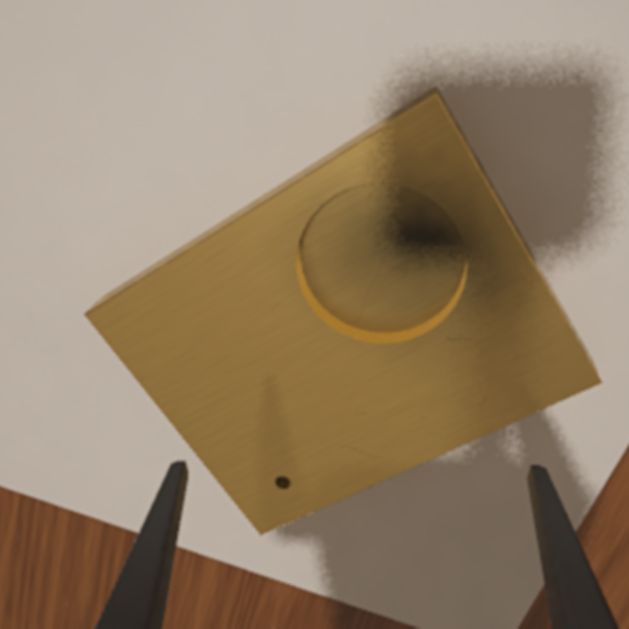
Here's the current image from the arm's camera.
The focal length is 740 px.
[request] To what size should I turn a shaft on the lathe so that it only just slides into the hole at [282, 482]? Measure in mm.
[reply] 5 millimeters
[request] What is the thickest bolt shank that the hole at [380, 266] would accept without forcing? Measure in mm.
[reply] 45 millimeters
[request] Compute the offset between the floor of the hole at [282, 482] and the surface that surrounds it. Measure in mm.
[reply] 5 millimeters
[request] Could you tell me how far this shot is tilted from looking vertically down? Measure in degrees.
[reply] 26 degrees
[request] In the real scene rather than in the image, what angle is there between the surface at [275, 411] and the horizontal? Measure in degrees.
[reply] 0 degrees
